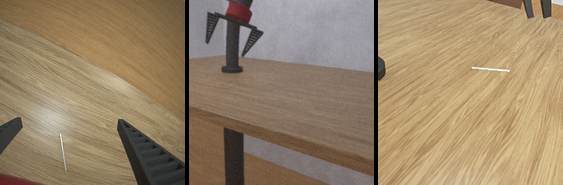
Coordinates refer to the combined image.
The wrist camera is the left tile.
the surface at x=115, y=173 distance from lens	0.26 m.
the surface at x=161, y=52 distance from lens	1.38 m.
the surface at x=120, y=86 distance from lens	0.29 m.
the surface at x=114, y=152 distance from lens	0.27 m.
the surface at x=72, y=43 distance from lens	0.99 m.
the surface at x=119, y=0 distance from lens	1.30 m.
